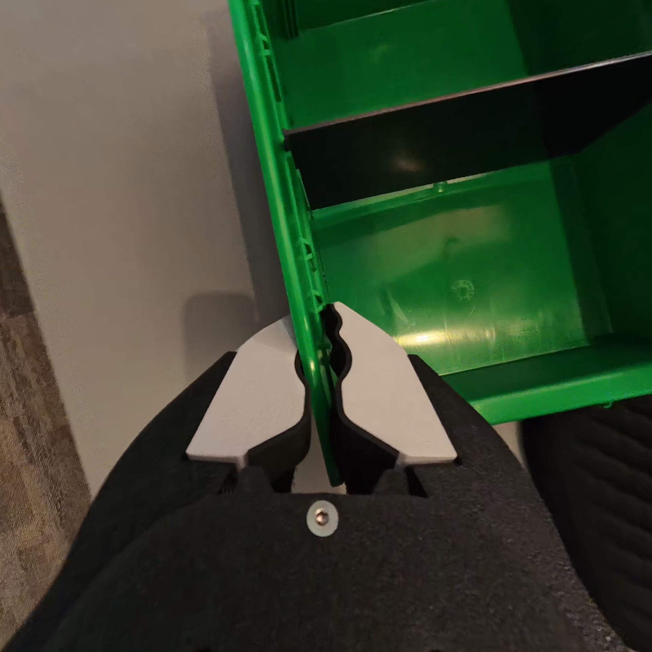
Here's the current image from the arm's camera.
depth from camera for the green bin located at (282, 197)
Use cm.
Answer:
10.1 centimetres
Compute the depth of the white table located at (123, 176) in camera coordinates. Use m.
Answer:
0.200 metres
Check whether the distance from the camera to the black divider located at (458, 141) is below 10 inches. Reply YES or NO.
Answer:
YES
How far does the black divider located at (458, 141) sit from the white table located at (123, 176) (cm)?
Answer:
22.6 centimetres
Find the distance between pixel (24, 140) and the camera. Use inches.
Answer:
8.0 inches
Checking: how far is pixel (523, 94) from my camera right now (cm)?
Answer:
12.1 centimetres
